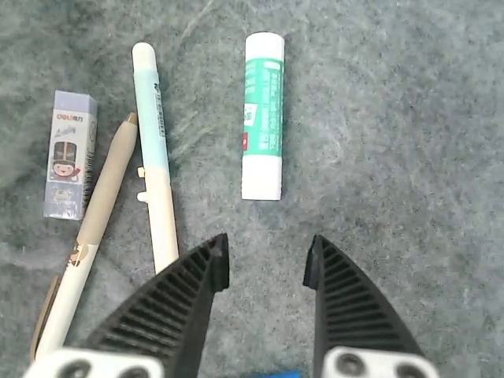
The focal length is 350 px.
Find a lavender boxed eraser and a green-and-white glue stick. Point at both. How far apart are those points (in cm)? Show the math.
Lavender boxed eraser: pixel (70, 153), depth ≈ 17.1 cm
Green-and-white glue stick: pixel (263, 116), depth ≈ 17.7 cm
Gap across the image ≈ 9.5 cm
Depth gap = 17.7 - 17.1 = 0.6 cm
Straight-line distance = √(gap across the image² + depth gap²) = √(9.5² + 0.6²) = 9.5 cm
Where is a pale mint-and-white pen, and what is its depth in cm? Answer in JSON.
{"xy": [154, 150], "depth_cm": 17.9}
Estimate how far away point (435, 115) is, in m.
0.201
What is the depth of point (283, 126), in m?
0.193
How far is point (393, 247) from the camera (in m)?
0.196
